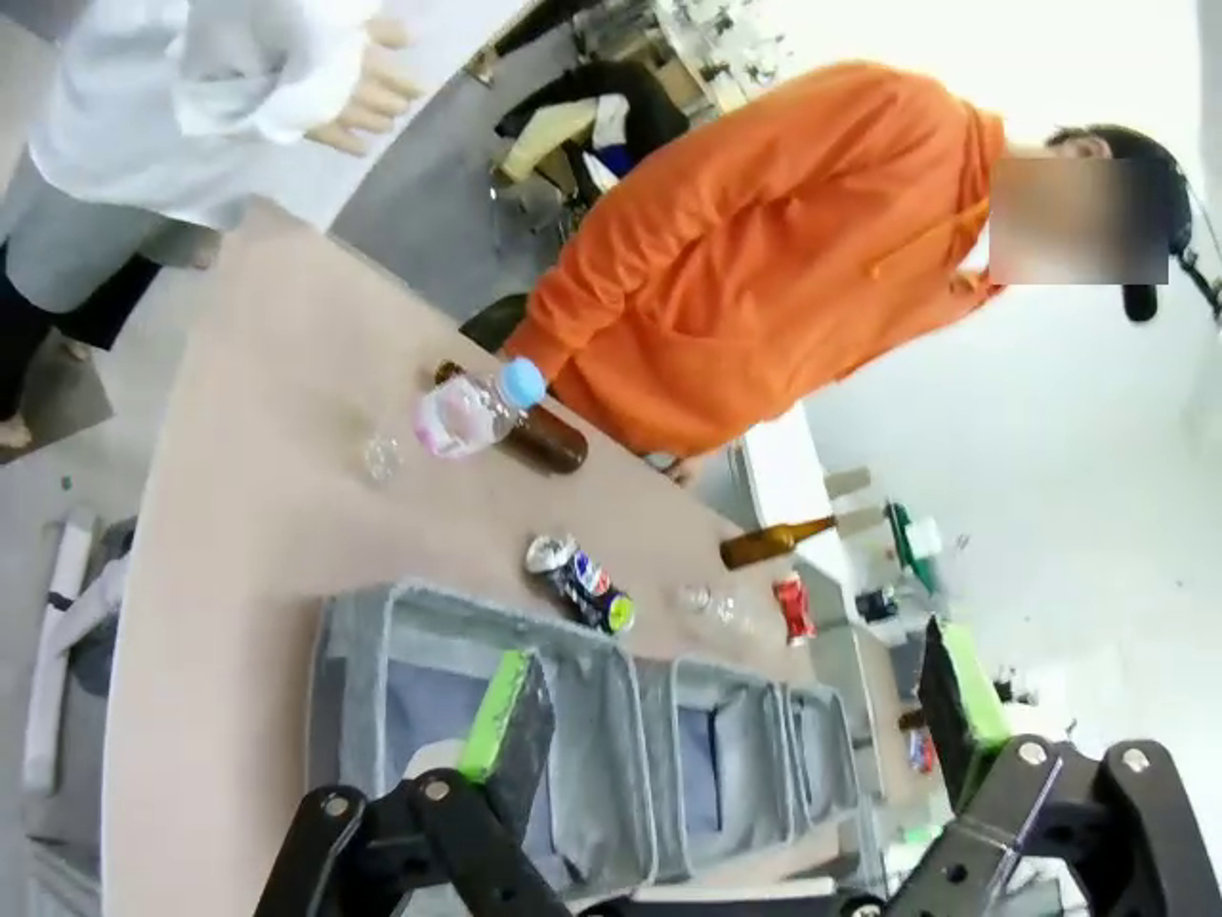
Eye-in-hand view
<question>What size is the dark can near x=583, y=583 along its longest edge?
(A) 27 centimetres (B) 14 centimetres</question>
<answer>(B) 14 centimetres</answer>
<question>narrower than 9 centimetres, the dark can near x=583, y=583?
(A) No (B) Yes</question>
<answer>(B) Yes</answer>
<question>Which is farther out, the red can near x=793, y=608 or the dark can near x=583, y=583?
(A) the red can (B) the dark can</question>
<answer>(A) the red can</answer>
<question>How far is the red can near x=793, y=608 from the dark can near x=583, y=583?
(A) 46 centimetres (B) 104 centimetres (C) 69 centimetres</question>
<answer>(C) 69 centimetres</answer>
